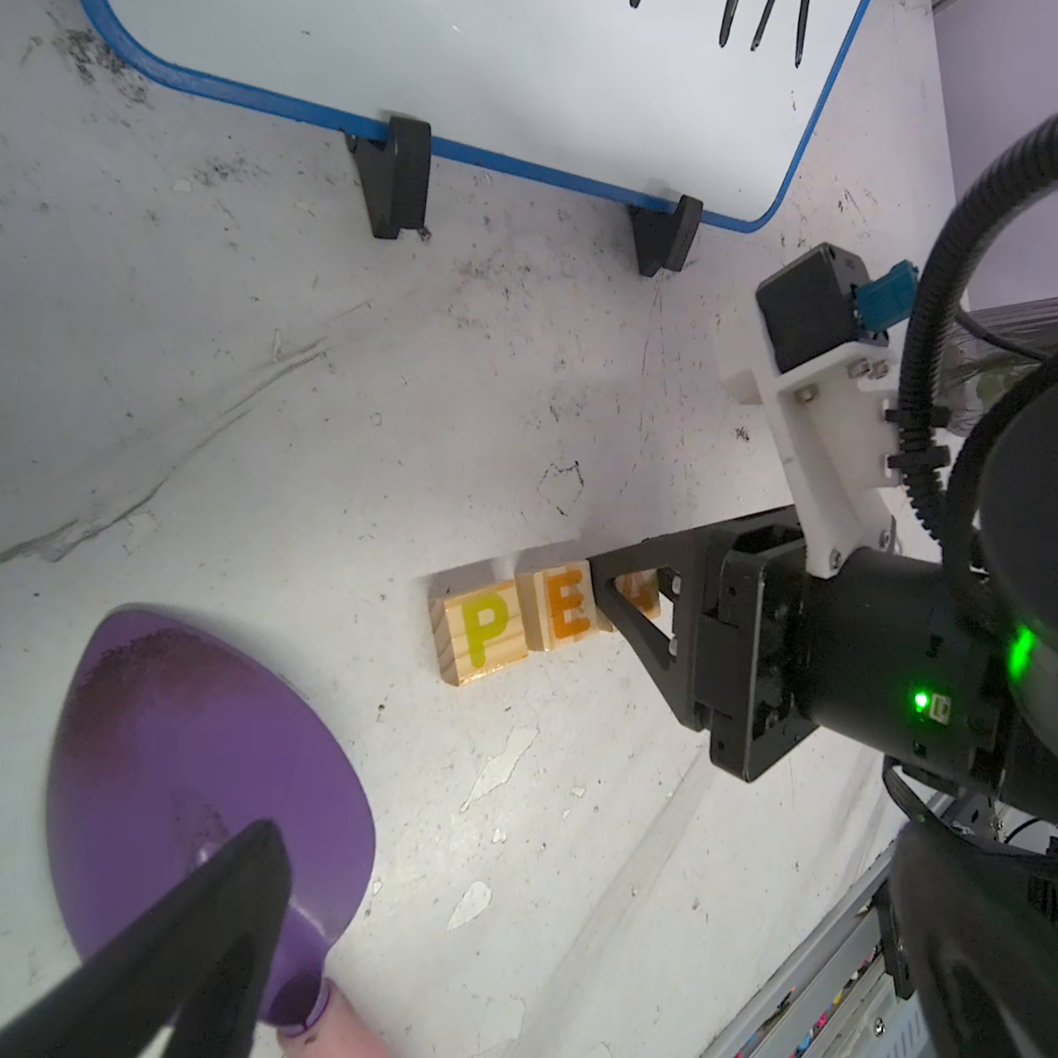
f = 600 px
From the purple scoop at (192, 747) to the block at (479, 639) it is 3.5 in.
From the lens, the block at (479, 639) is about 8.6 in away.
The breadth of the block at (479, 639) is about 1.2 in.
